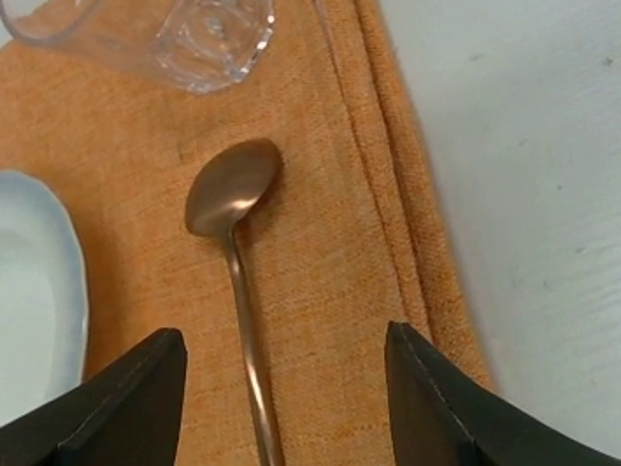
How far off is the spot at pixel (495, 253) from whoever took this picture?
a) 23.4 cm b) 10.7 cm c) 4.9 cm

a

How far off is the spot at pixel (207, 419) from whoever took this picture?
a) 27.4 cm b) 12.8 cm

a

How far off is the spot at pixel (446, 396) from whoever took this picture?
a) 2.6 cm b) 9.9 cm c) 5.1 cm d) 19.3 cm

b

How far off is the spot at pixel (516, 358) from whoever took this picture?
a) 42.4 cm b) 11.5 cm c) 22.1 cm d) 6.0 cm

c

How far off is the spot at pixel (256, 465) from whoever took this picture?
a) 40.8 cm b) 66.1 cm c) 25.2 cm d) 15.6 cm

c

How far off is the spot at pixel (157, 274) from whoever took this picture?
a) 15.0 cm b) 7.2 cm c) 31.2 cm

c

